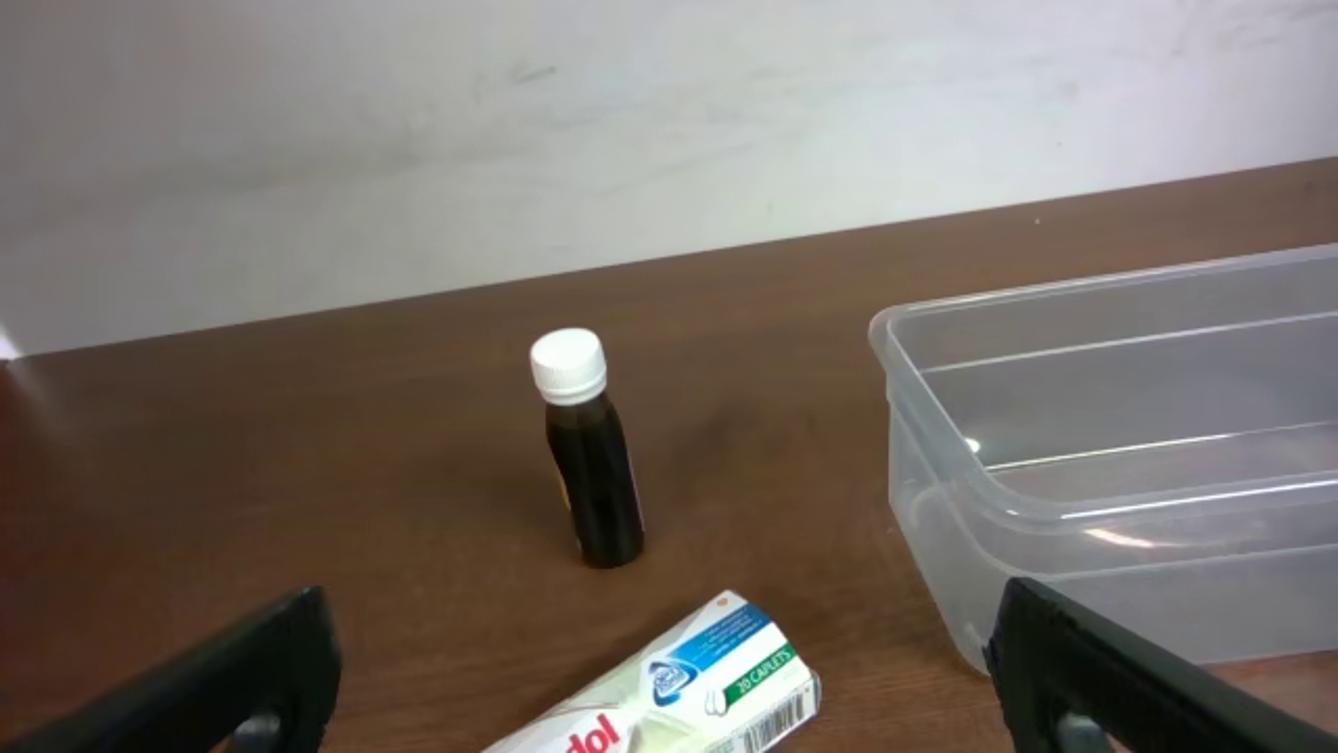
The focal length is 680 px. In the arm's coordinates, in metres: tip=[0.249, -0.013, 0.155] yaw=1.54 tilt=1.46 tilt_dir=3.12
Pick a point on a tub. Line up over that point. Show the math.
Tub: pixel (1129, 461)
Going straight down, the gripper lands: below the image
Gap right in the image ≈ 0.215 m
Gap up in the image ≈ 0.202 m
Image right, in the arm's axes = (cos(yaw), sin(yaw)) = (cos(1.54), sin(1.54)) = (0.031, 1.000)
Image up, in the arm's axes = (-sin(yaw), cos(yaw)) = (-1.000, 0.031)
Move = gap right * image right + gap up * image up = 0.215 * (0.031, 1.000) + 0.202 * (-1.000, 0.031) = (-0.195, 0.221) m
Goal = tip + move = (0.249, -0.013) + (-0.195, 0.221) = (0.054, 0.208) m
Distance to move = sqrt((-0.195)^2 + 0.221^2) = 0.295 m
Lined up before the move (within 0.02 m)? 0.295 >= 0.02, so no
